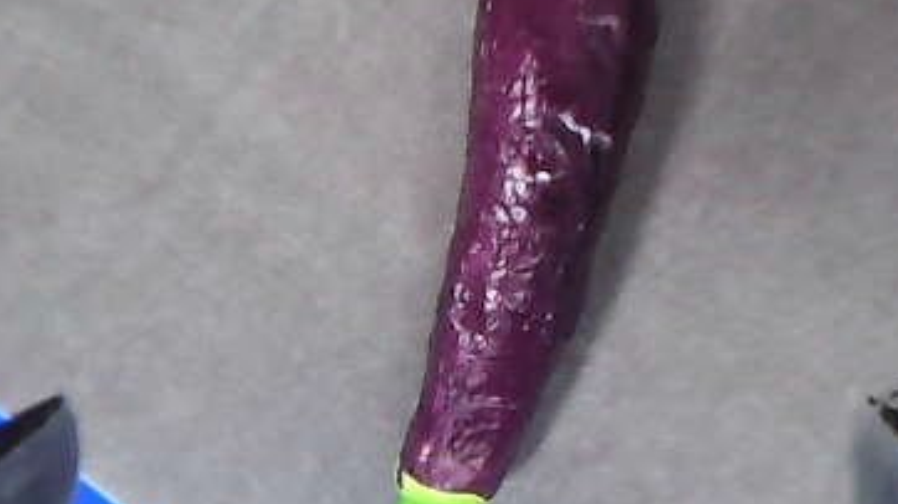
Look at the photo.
Which direction, right or left, takes the gripper closer to the eggplant?
=> right
Determine whether a 8 centimeters forward translation of the gripper moves the fingertips beyond the point level with the eggplant. True or false?
=> false
